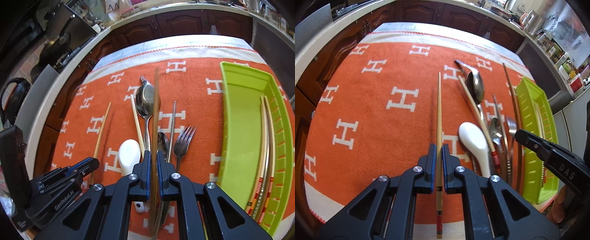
Q1. When you look at this photo, can you tell me which of the two, the bench seen at column 398, row 29 or the spot at column 369, row 200, is positioned farther away from the camera that took it?
A1. The bench seen at column 398, row 29

Q2. Compute the depth difference, the spot at column 422, row 21 minus the spot at column 408, row 93. (in inches) Roughly is fine.
A2. 17 inches

Q3. Taking depth into account, what's the distance between the spot at column 447, row 25 and the bench seen at column 398, row 29? (in inches) Roughly is fine.
A3. 23 inches

Q4. How much distance separates the camera from the spot at column 473, row 110? (in inches) Roughly is fine.
A4. 8 inches

